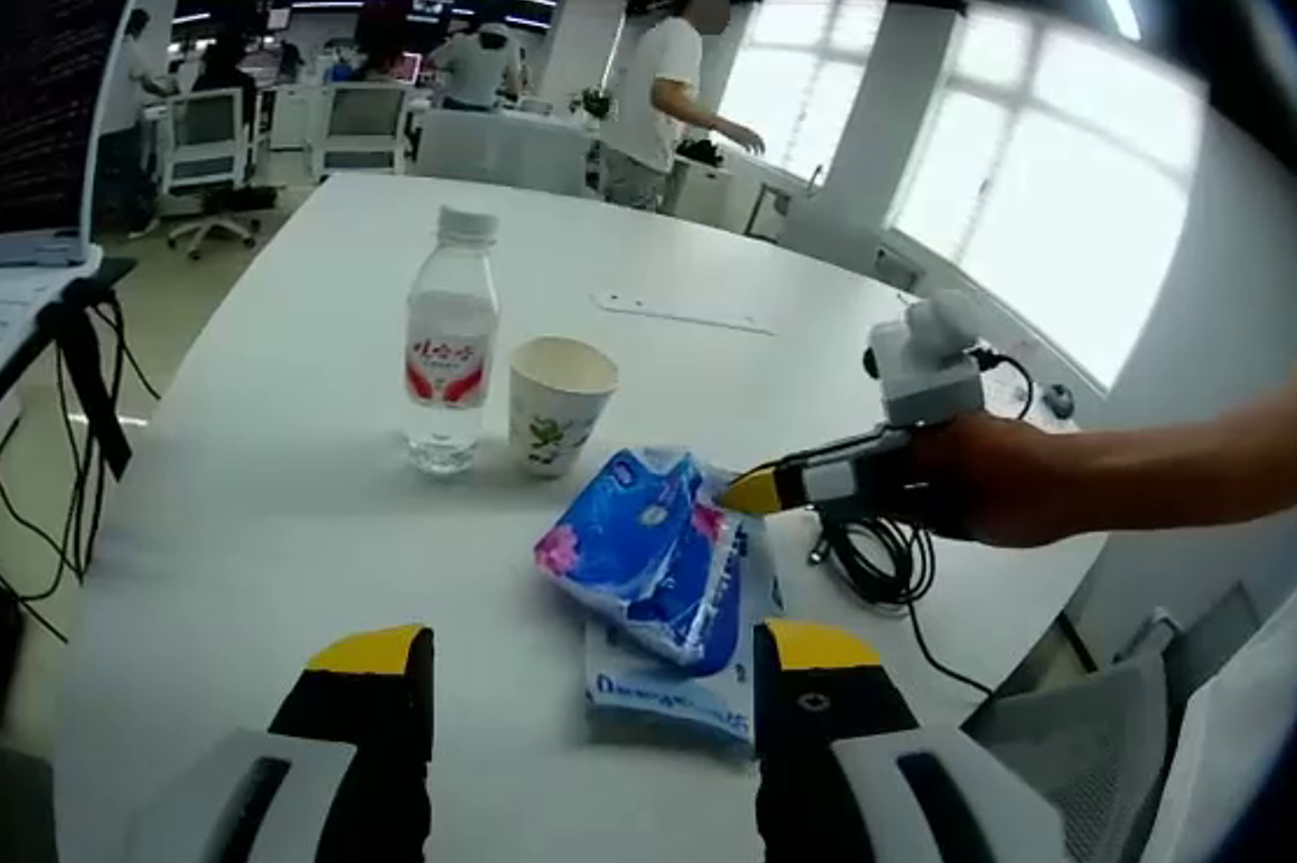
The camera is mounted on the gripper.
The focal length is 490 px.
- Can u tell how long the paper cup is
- approx. 9.6 cm
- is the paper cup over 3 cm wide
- yep
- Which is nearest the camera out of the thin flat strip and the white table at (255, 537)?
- the white table
